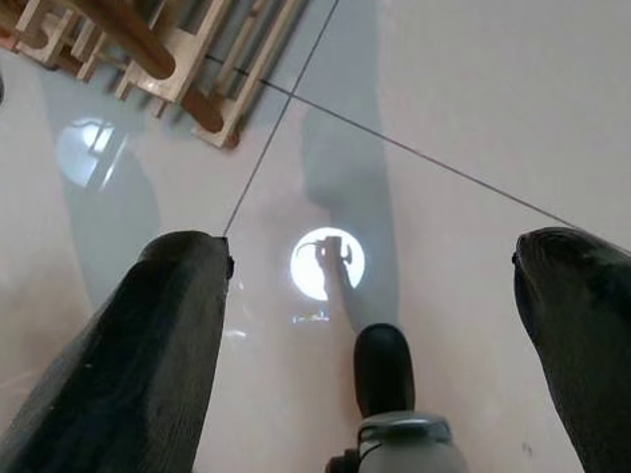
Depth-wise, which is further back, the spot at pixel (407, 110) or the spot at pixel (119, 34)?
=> Of the spot at pixel (407, 110) and the spot at pixel (119, 34), the more distant from the viewpoint is the spot at pixel (407, 110).
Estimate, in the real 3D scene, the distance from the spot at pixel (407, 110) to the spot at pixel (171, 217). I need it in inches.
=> distance from the spot at pixel (407, 110) to the spot at pixel (171, 217) is roughly 13.2 in
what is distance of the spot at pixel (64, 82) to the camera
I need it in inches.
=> From where the picture was taken, the spot at pixel (64, 82) is about 27.7 in away.
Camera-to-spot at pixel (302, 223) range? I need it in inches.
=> Seen from the camera, the spot at pixel (302, 223) lies at a depth of 27.4 in.
